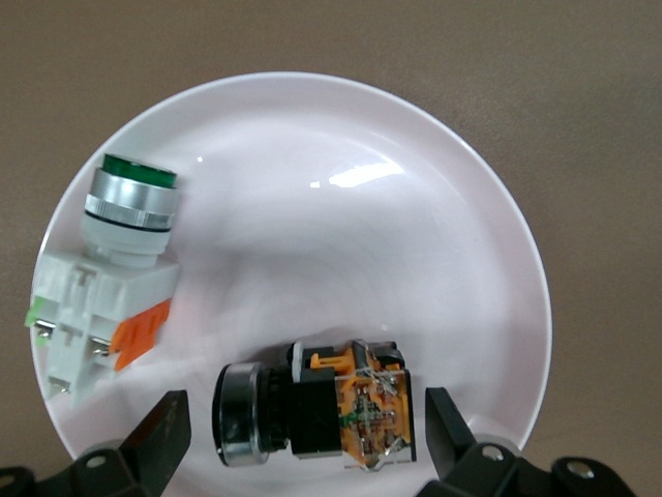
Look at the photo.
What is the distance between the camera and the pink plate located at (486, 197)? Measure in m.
Around 0.14 metres.
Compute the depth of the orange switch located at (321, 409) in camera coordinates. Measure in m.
0.13 metres, roughly.
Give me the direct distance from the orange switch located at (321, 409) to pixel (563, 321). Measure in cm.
That's roughly 10 centimetres.
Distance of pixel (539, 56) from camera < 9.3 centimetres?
no
